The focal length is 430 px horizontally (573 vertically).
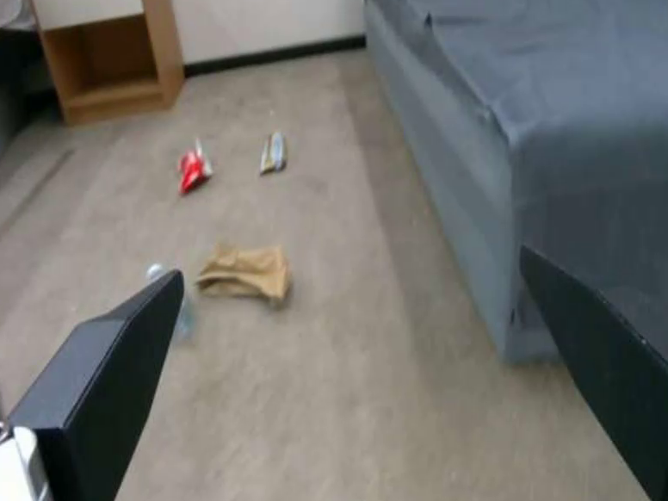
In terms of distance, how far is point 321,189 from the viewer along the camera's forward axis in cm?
106.0

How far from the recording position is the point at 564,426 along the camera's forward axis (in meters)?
0.568

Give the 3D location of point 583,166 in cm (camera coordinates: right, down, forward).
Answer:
(26.0, -6.6, 44.8)

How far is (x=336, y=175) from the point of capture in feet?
3.615

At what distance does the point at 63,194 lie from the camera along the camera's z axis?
1.189 m

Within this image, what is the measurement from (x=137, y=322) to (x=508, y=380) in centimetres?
61.8

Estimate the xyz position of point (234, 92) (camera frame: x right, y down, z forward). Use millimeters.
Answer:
(-395, -469, 1651)

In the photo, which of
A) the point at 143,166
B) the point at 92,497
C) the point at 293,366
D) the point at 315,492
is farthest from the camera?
the point at 143,166

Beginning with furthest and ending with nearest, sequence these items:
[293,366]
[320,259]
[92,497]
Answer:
[320,259], [293,366], [92,497]

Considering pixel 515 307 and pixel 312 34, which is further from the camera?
pixel 312 34

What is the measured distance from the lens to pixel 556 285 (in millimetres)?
115

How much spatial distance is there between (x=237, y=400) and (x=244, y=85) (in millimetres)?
1261

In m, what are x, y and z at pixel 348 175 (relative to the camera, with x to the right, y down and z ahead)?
(0.035, -0.146, 1.095)

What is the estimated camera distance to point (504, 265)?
536mm

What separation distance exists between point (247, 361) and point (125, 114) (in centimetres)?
124.0

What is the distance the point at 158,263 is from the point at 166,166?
1.351ft

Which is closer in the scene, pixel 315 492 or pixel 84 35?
pixel 315 492

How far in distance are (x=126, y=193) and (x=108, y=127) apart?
0.501 m

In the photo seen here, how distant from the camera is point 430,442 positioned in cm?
57.0

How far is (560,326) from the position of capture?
0.381 ft

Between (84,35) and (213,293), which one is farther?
(84,35)

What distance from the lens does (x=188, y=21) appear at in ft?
5.800

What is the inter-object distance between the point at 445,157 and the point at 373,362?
28.7 cm
